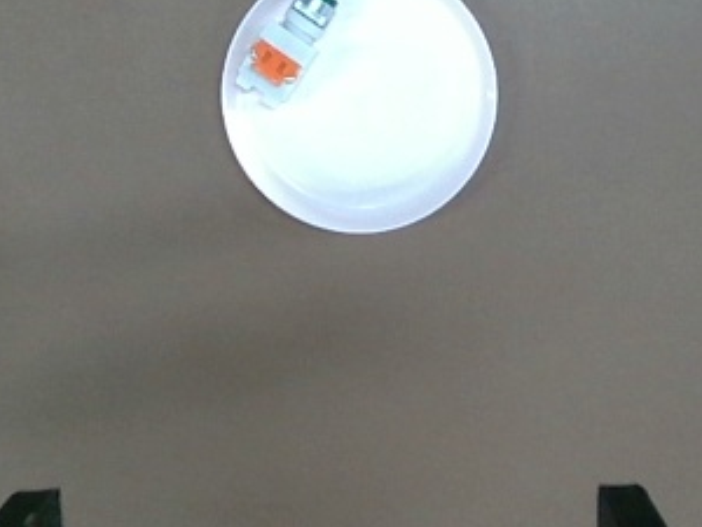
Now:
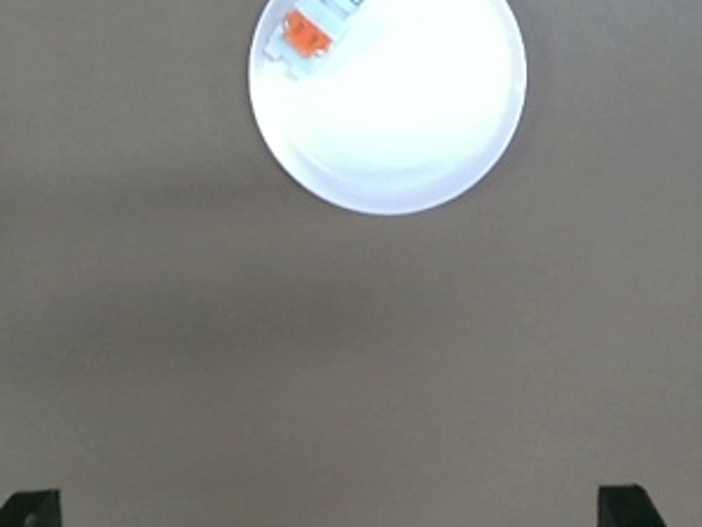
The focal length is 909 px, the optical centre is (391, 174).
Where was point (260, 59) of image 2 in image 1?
[232, 92]
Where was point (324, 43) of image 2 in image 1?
[293, 69]
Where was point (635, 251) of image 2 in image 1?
[623, 246]
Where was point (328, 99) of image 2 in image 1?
[304, 124]
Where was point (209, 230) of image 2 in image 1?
[199, 266]
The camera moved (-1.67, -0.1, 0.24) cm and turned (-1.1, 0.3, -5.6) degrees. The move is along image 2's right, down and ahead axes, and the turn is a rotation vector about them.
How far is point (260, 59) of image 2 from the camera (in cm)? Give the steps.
Match in image 1: (232, 92)
Lens distortion: small
Without the rotation = (232, 92) rotated by (1.1, -0.3, 5.6) degrees = (236, 59)
Shift in x = 236 - 260 = -24 px
Pixels from centre = 236 - 391 = -155 px
Depth = (focal length × move right - pixels from centre × move ahead) / shift = (909 × (-1.67) - (-155) × 0.24) / (-24) = (-1518.03 - (-37.2)) / (-24) = -1480.83 / (-24) = 61.7 cm
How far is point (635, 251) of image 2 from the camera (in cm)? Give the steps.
Match in image 1: (623, 246)
Lens distortion: small
Without the rotation = (623, 246) rotated by (1.1, -0.3, 5.6) degrees = (610, 250)
Shift in x = 610 - 635 = -25 px
Pixels from centre = 610 - 391 = 219 px
Depth = (focal length × move right - pixels from centre × move ahead) / shift = (909 × (-1.67) - 219 × 0.24) / (-25) = (-1518.03 - 52.56) / (-25) = -1570.59 / (-25) = 62.8 cm
